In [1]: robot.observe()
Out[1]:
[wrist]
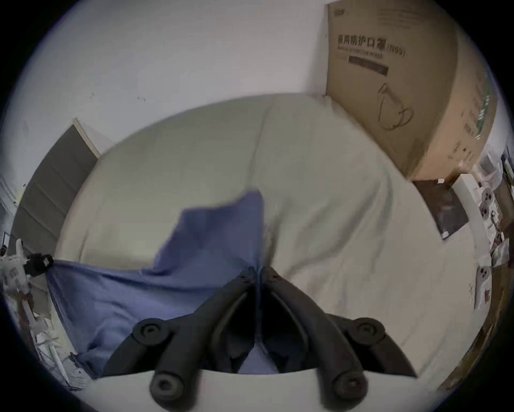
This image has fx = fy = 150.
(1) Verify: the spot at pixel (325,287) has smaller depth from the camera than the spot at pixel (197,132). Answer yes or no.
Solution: Yes
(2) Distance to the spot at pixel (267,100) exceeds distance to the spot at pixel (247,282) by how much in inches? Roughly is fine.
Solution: Approx. 18 inches
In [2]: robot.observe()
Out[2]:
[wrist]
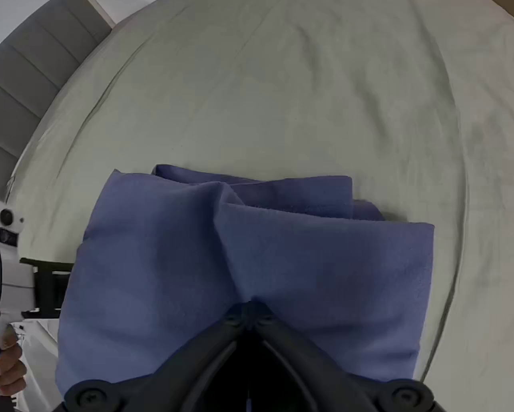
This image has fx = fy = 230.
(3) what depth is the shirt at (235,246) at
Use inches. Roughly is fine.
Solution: Approx. 5 inches
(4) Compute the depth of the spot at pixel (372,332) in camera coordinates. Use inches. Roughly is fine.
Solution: Approx. 4 inches
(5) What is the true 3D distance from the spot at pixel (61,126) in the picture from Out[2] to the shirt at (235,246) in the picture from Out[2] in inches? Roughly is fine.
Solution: Approx. 21 inches
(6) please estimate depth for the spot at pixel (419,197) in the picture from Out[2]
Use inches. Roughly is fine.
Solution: Approx. 5 inches
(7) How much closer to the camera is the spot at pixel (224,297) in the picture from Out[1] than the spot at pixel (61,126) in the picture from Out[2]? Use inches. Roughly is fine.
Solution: 11 inches
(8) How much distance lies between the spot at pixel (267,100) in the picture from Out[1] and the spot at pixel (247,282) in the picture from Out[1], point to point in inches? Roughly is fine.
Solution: Approx. 26 inches
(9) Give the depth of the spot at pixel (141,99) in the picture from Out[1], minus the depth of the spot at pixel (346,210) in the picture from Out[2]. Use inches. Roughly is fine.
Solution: 15 inches
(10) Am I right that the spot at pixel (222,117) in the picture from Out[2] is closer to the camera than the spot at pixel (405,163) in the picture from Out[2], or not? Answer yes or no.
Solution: No
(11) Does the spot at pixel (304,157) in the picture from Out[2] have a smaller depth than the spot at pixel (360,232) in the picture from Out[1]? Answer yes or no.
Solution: Yes
